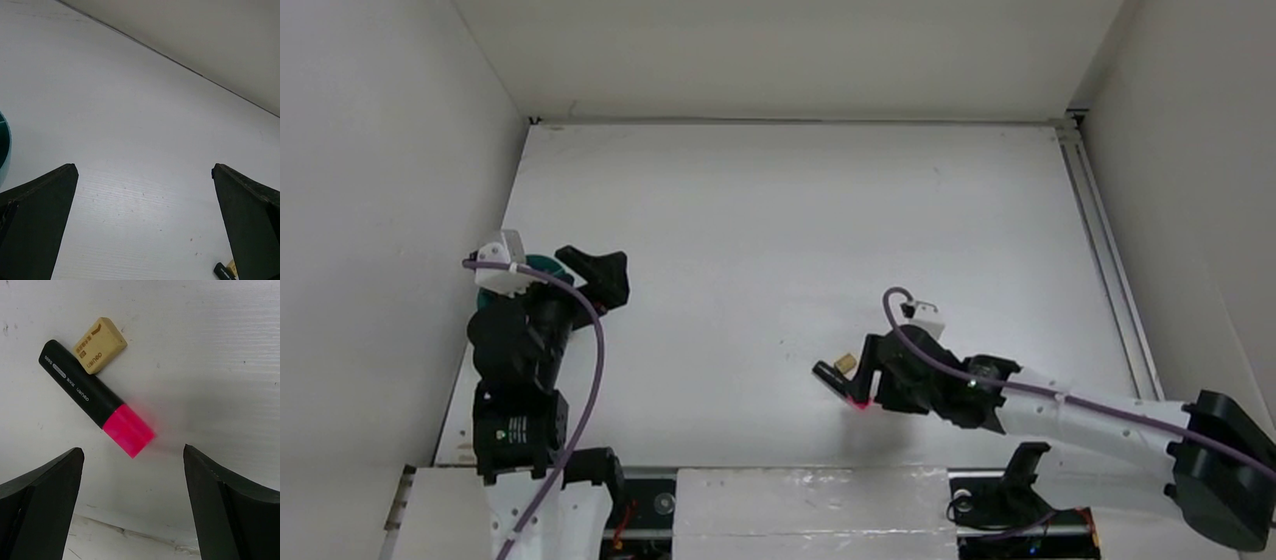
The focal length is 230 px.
Is it the case that the point at <18, 49> is closer to the camera than the point at <236, 97>? (Y/N)
=> Y
Quick one: depth of the point at <254, 75>?
=> about 72.0 cm
Compare the depth of the point at <25, 258> and the point at <126, 28>. Which is farther?
=> the point at <126, 28>
What depth does the camera see the point at <245, 117> at?
=> about 73.0 cm
Depth of the point at <179, 143> from the viewer?
=> about 53.6 cm
